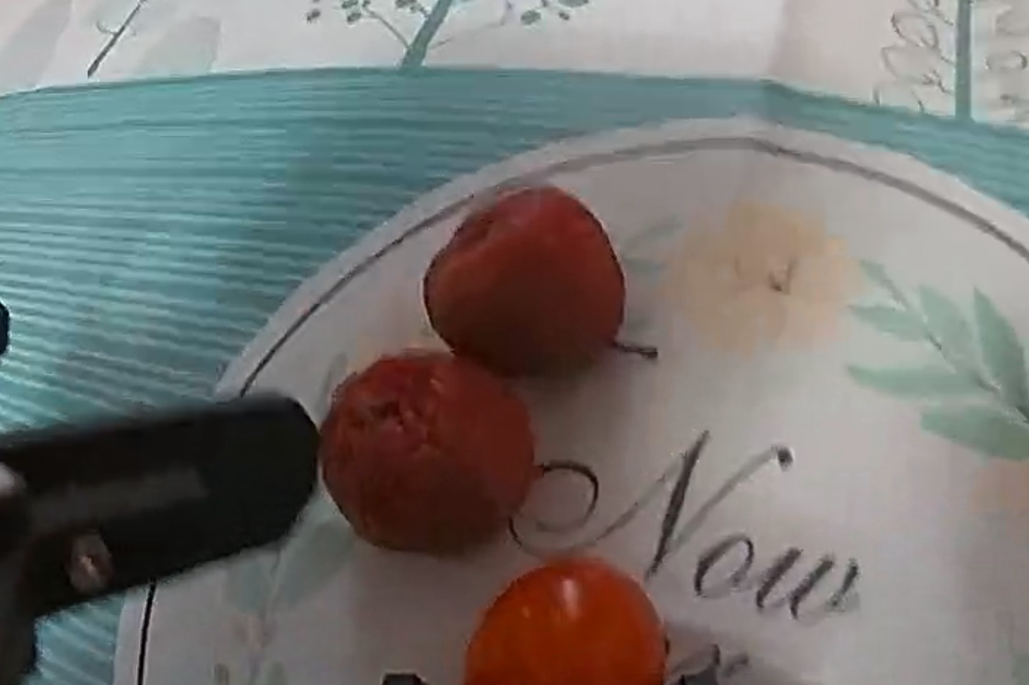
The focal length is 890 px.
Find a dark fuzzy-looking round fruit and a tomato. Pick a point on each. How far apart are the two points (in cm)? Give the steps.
Dark fuzzy-looking round fruit: pixel (426, 447), depth ≈ 12.9 cm
Tomato: pixel (563, 665), depth ≈ 11.6 cm
Offset across the image ≈ 3.5 cm
Depth offset = 12.9 - 11.6 = 1.3 cm
Straight-line distance = √(offset across the image² + depth offset²) = √(3.5² + 1.3²) = 3.7 cm
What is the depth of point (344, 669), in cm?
14.5
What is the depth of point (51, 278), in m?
0.206
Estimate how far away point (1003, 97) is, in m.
0.155
